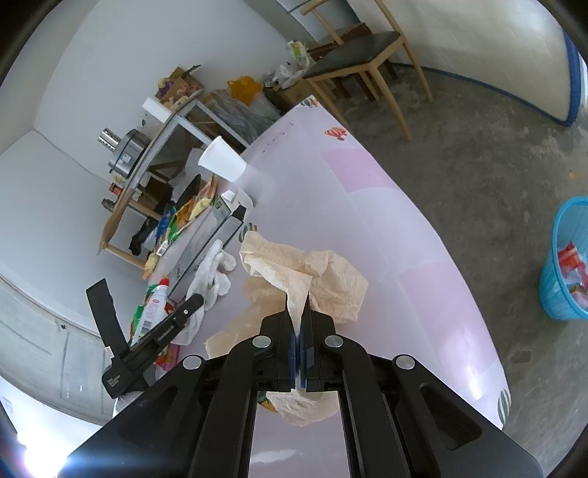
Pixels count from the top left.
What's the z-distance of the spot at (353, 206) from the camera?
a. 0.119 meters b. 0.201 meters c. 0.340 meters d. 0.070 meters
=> b
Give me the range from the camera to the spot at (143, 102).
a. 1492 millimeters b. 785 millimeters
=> a
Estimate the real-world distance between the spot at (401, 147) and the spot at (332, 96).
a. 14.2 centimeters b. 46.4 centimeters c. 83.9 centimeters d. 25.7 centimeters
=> c
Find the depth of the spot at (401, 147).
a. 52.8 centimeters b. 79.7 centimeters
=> b
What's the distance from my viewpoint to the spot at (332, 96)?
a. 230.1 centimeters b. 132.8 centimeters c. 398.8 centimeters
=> b
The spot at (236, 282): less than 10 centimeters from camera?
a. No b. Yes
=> a
